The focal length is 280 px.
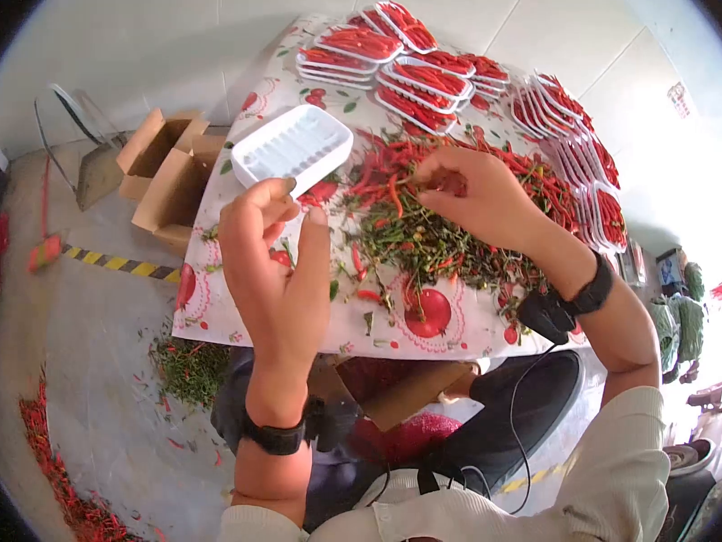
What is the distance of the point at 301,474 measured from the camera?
0.23m

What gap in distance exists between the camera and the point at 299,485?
22.8 centimetres

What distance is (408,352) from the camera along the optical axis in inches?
11.57

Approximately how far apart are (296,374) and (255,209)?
0.364ft

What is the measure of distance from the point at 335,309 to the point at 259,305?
139mm

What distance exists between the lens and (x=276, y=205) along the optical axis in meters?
0.19

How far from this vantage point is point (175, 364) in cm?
62.7

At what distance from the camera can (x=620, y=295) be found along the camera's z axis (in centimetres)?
16.6

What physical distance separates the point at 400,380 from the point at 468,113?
619mm

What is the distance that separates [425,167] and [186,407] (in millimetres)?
825

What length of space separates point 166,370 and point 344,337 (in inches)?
26.80

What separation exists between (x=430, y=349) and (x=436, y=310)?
0.152ft

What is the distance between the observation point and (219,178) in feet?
0.99

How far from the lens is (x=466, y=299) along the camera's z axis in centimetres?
32.9

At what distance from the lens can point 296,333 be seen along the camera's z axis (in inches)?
6.51

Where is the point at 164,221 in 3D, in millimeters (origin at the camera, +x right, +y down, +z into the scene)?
(-517, -130, 586)

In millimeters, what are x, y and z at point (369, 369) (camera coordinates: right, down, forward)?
(22, 259, 698)

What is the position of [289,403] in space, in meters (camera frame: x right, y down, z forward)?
(-0.053, 0.098, 0.184)
